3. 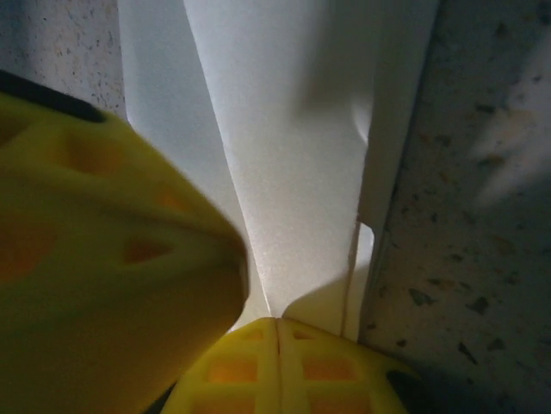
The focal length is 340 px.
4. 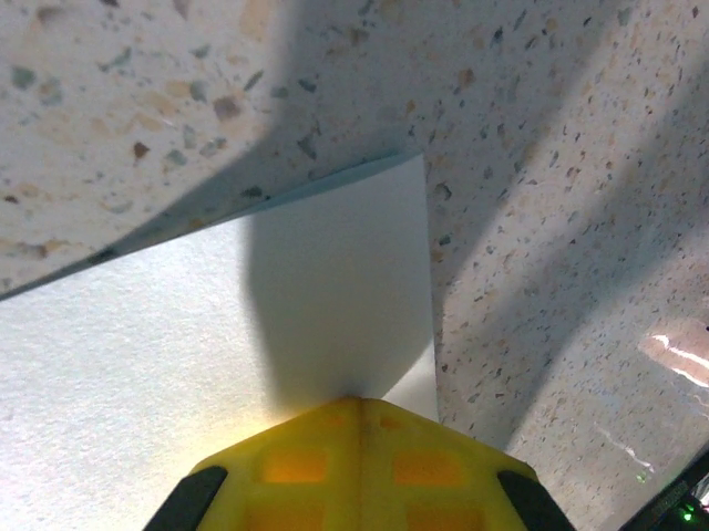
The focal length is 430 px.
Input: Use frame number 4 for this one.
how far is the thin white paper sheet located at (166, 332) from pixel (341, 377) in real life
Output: ~0.036 m
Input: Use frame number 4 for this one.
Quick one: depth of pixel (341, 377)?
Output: ~0.085 m
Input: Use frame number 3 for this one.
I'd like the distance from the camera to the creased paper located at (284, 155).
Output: ~0.075 m
